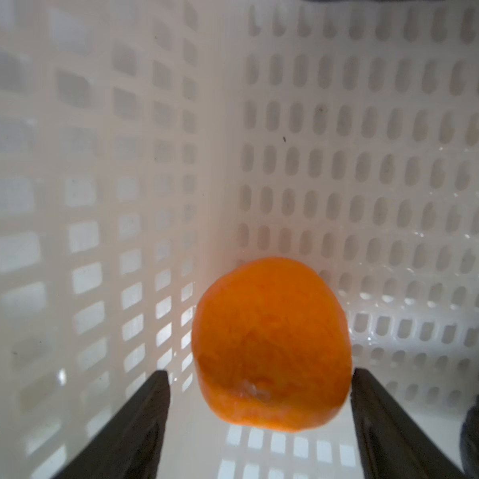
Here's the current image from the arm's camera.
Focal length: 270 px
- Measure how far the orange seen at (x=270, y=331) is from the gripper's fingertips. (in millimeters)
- approx. 26 millimeters
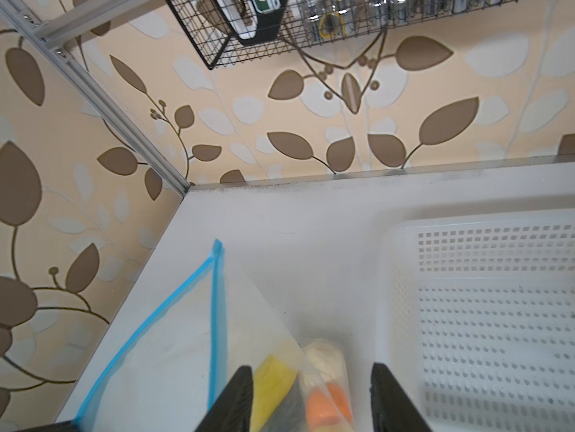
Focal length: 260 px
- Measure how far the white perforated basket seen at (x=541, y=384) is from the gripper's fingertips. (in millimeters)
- approx. 378 millimeters
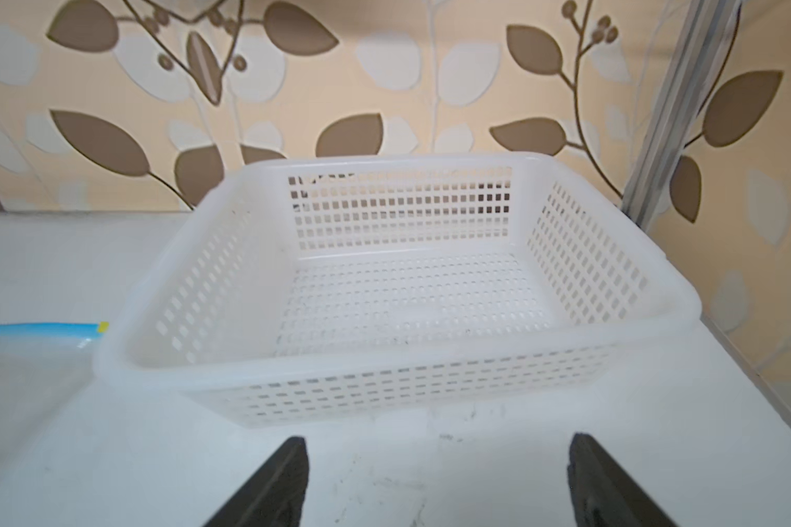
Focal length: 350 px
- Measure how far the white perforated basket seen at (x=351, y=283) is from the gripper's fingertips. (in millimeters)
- approx. 301 millimeters
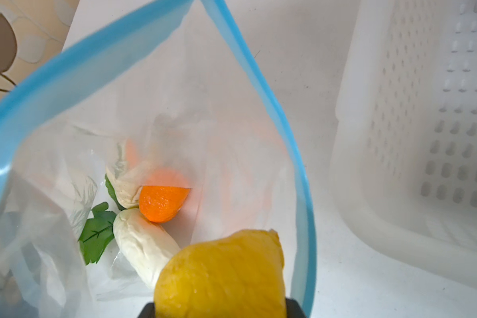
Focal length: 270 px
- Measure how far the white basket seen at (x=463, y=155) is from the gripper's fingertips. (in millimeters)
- approx. 217 millimeters
